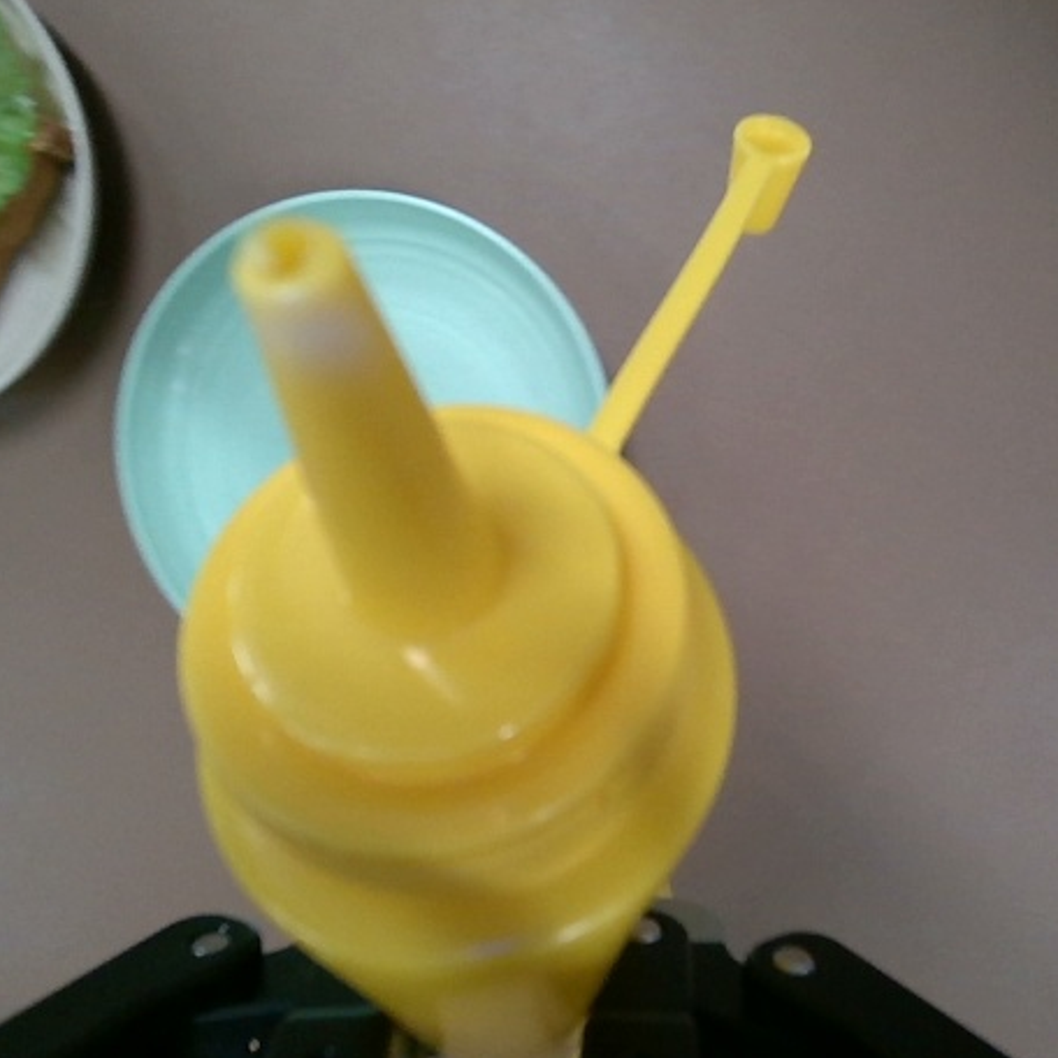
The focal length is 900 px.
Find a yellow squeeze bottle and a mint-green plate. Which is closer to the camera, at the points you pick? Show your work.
Yellow squeeze bottle: pixel (455, 655), depth ≈ 6.7 cm
Mint-green plate: pixel (488, 330), depth ≈ 35.4 cm
Compare the depths: 6.7 < 35.4
Closer: yellow squeeze bottle
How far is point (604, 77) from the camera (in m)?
0.344
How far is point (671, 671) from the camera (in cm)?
7.7
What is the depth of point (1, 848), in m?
0.417
